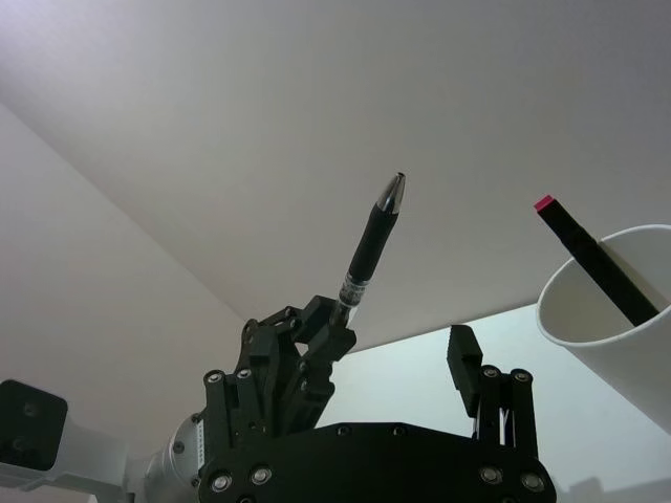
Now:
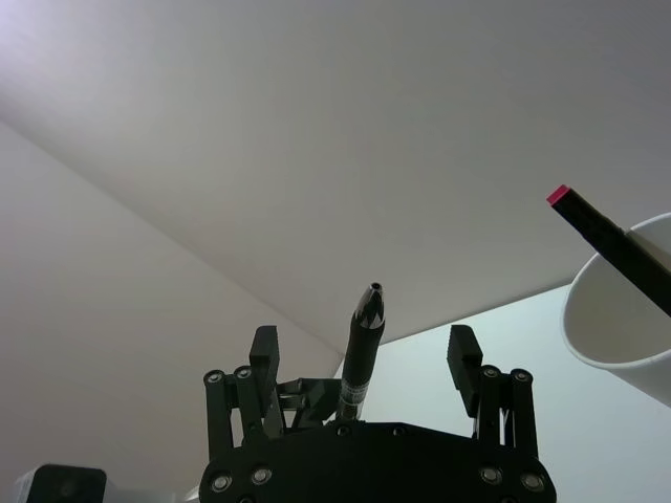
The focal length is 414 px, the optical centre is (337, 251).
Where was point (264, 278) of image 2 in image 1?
[235, 277]
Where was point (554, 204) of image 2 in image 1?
[539, 211]
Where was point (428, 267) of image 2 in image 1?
[402, 279]
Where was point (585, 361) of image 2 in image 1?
[559, 342]
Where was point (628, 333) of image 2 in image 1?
[591, 331]
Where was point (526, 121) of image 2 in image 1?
[514, 146]
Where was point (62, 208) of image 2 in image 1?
[33, 179]
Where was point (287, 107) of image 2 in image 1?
[294, 106]
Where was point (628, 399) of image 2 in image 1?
[580, 401]
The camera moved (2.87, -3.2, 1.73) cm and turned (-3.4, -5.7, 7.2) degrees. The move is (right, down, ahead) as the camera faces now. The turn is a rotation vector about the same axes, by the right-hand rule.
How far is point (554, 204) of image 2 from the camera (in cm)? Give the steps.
Same point in image 1: (539, 211)
Lens distortion: small
Corrected for the turn = (539, 211) rotated by (3.4, 5.7, -7.2) degrees = (586, 154)
Parallax in y = 154 − 204 = -50 px
Pixels from centre = 154 − 251 = -97 px
Depth = (focal length × move down − pixels from centre × move ahead) ÷ parallax = (414 × (-3.2) − (-97) × 1.73) ÷ (-50) = (-1324.8 − (-167.81)) ÷ (-50) = -1156.99 ÷ (-50) = 23.1 cm
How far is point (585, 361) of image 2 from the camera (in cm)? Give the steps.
Same point in image 1: (559, 342)
Lens distortion: small
Corrected for the turn = (559, 342) rotated by (3.4, 5.7, -7.2) degrees = (622, 289)
Parallax in y = 289 − 361 = -72 px
Pixels from centre = 289 − 251 = 38 px
Depth = (focal length × move down − pixels from centre × move ahead) ÷ parallax = (414 × (-3.2) − 38 × 1.73) ÷ (-72) = (-1324.8 − 65.74) ÷ (-72) = -1390.54 ÷ (-72) = 19.3 cm
